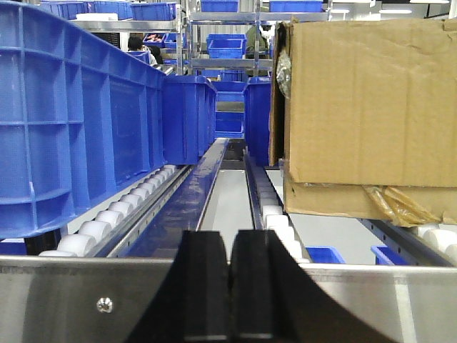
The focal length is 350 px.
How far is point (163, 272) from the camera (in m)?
0.21
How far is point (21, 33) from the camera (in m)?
0.24
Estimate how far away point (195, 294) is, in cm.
8.0
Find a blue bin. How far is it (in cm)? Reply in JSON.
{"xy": [65, 136], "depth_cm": 28.6}
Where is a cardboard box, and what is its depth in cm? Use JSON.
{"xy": [364, 115], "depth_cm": 33.8}
